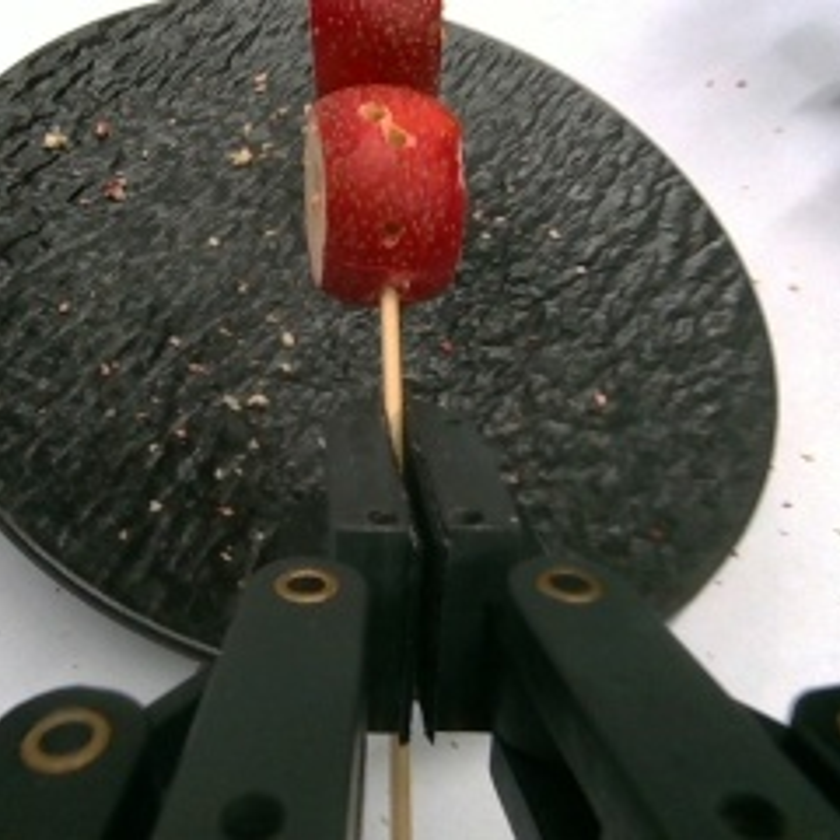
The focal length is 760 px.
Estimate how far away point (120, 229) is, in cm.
18.7
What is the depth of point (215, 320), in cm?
18.1
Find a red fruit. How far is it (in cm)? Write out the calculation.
Location: (383, 141)
Edge pixels: (385, 89), (385, 285)
Apparent size = 285 - 89 = 196 px
Real size ≈ 2.6 cm
Distance from the camera = focal length × real size / apparent size = 760 × 2.6 / 196 = 10.1 cm
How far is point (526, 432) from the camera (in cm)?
18.0
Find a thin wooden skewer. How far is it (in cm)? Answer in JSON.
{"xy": [393, 302], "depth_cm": 10.2}
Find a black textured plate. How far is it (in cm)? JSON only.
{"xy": [138, 358], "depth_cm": 17.0}
